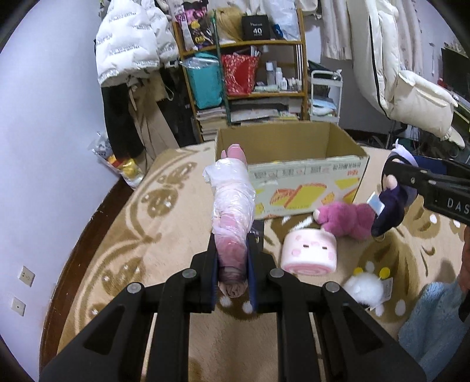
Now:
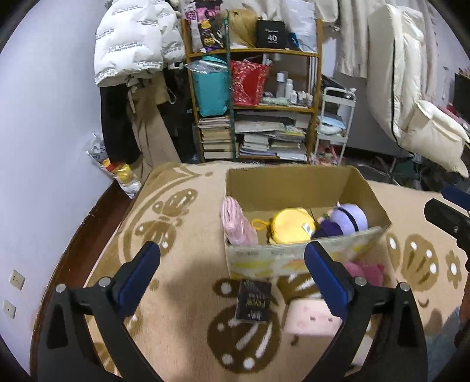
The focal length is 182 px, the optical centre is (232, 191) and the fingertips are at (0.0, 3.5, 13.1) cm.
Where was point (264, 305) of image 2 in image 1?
[258, 240]
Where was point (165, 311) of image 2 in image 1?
[165, 259]
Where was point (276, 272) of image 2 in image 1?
[267, 209]
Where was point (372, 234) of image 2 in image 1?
[349, 164]
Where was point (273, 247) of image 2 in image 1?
[256, 168]
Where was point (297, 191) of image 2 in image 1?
[284, 145]
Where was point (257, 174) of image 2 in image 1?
[245, 131]
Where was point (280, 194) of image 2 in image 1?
[268, 149]
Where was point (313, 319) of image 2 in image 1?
[306, 246]
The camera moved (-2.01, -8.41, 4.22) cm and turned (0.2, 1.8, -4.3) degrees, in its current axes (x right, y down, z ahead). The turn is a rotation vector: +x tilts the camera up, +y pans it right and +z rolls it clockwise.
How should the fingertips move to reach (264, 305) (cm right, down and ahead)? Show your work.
In image 1: (258, 240)
Lens distortion: too large to triangulate
Depth: about 21.4 cm
Right of the camera: about 4.5 cm
Down from the camera: about 15.7 cm
From the fingertips = (right, down, depth) - fingertips = (4.5, 15.7, 21.4) - (0.0, 3.5, 13.1) = (4.5, 12.2, 8.3) cm
Is that point where the fingertips would close? no
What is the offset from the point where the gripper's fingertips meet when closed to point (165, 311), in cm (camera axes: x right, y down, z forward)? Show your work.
In image 1: (165, 259)
Lens distortion: too large to triangulate
Depth: about 22.6 cm
Right of the camera: about -10.6 cm
Down from the camera: about 18.7 cm
From the fingertips = (right, down, depth) - fingertips = (-10.6, 18.7, 22.6) - (0.0, 3.5, 13.1) = (-10.6, 15.2, 9.5) cm
Is that point where the fingertips would close? no
